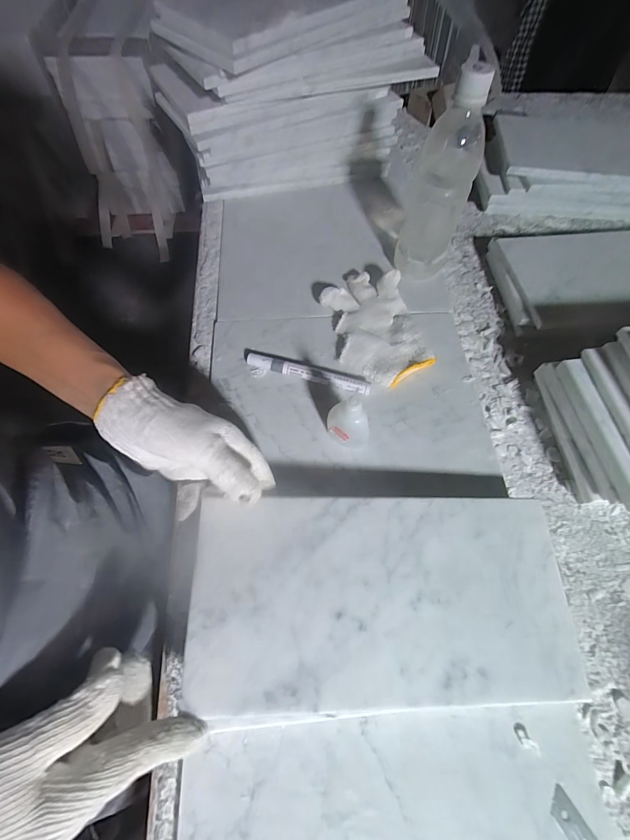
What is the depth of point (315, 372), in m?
0.392
